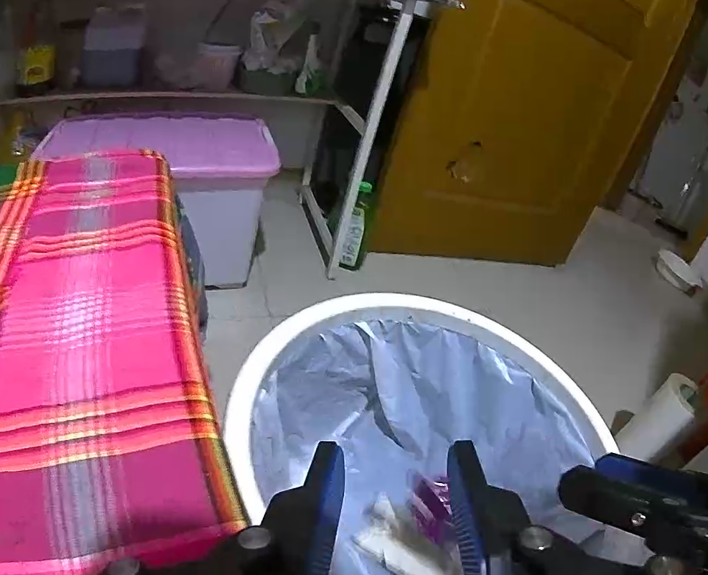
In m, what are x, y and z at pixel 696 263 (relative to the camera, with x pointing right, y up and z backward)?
(1.901, 0.199, -1.930)

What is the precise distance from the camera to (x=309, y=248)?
1.23 metres

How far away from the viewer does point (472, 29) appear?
0.91 m

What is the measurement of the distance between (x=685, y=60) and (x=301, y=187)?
2580mm

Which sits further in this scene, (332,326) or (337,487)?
(332,326)

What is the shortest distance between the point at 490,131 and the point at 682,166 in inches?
101.00

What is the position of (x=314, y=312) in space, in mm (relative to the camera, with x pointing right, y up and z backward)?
(-25, -15, -272)

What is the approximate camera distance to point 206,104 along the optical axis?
105.0 centimetres

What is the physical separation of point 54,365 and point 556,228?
153.5cm

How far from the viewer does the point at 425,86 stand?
3.235ft

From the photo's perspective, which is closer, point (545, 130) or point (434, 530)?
point (434, 530)

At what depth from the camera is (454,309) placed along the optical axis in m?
0.32

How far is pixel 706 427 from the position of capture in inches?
27.76

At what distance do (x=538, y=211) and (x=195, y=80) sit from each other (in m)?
1.10

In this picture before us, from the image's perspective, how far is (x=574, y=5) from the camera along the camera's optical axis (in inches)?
35.39

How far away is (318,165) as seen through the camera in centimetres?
131.8

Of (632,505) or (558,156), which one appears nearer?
(632,505)
